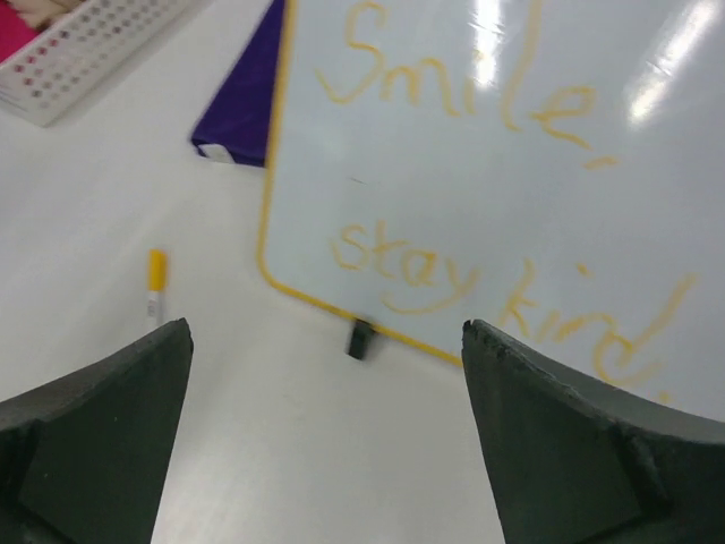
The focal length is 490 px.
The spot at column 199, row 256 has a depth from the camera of 43.1 centimeters.
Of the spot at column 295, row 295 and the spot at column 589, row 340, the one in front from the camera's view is the spot at column 589, row 340.
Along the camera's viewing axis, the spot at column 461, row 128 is 30.0 centimeters out.
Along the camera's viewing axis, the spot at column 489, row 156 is 29.9 centimeters out.
